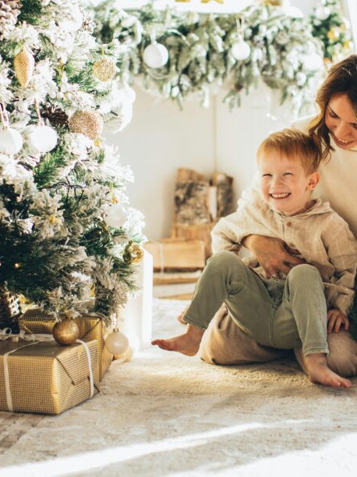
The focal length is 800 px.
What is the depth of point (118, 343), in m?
2.229
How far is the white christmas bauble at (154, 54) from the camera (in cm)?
301.2
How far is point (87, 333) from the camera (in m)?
2.258
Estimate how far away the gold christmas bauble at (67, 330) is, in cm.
207.6
